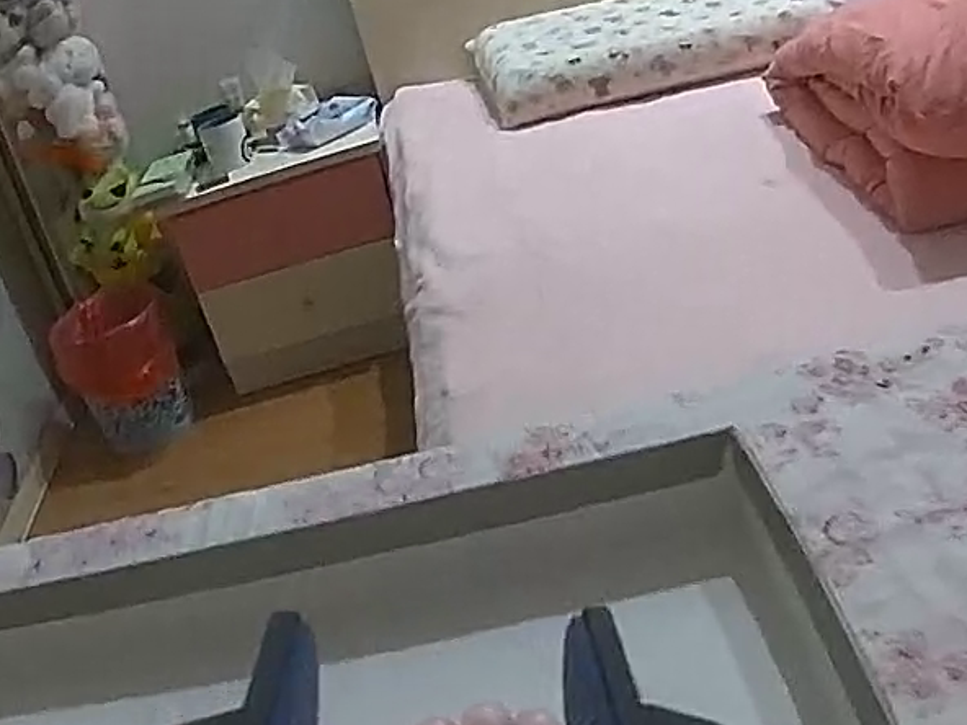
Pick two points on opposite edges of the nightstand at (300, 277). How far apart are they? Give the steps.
Real size ≈ 47.4 cm
Edges: (264, 153), (327, 370)
Size in pixels = √((327 - 264)² + (370 - 153)²) = 226 px
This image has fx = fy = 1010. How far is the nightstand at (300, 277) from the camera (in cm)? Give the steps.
Distance from the camera = focal length × real size / size in pixels = 1010 × 47.4 / 226 = 211.8 cm
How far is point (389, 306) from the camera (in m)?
2.058
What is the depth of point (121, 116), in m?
2.164
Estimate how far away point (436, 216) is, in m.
1.483
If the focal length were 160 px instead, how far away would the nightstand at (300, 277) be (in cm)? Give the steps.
Distance from the camera = focal length × real size / size in pixels = 160 × 47.4 / 226 = 33.6 cm
